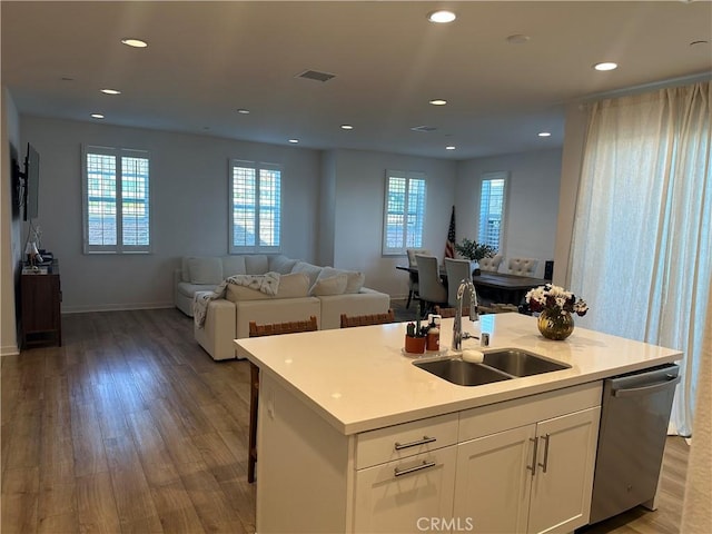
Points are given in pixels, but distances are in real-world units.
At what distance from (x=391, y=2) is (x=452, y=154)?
248 inches

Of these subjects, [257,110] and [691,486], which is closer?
[691,486]

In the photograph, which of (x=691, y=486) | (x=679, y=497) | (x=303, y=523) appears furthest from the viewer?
(x=679, y=497)

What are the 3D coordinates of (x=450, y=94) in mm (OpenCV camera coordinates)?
(862, -1586, 4523)

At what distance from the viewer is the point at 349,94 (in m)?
4.64

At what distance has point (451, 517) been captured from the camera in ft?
6.09

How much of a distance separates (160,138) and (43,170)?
64.2 inches

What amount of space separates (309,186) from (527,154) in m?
3.78

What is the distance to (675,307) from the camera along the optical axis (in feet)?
12.6

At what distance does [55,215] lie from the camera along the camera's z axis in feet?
22.8

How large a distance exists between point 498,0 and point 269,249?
6.57 meters

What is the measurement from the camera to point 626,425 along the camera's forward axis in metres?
2.44

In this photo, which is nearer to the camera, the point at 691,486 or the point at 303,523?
the point at 691,486

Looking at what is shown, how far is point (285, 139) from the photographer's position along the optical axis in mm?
7727

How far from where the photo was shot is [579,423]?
226 centimetres

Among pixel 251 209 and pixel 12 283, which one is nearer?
pixel 12 283

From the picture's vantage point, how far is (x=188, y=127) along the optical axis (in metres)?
6.97

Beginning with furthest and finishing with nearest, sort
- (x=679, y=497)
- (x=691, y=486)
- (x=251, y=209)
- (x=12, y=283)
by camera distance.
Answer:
(x=251, y=209) > (x=12, y=283) > (x=679, y=497) > (x=691, y=486)

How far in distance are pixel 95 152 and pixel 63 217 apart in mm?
1018

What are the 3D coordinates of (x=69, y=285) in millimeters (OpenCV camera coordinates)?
(-4152, 266, 7152)

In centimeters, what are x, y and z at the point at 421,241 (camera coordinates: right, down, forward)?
(127, -49, 962)

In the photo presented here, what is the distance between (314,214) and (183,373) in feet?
15.8

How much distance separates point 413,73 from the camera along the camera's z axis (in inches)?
154
